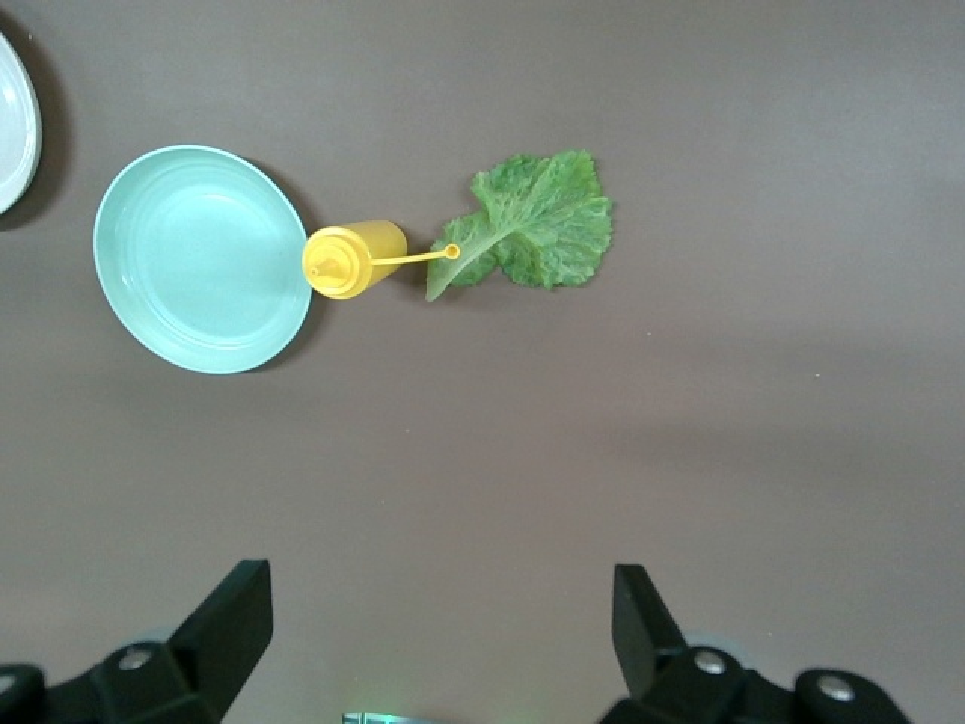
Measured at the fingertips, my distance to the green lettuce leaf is 14.5 inches.
